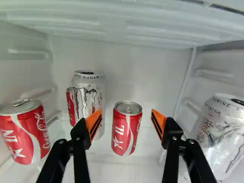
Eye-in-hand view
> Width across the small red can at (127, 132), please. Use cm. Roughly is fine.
5
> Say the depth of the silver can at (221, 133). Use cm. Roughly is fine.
11
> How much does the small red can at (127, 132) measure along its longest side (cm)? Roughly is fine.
10
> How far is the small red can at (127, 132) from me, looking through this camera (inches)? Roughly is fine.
6
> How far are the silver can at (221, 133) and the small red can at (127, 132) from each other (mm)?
127
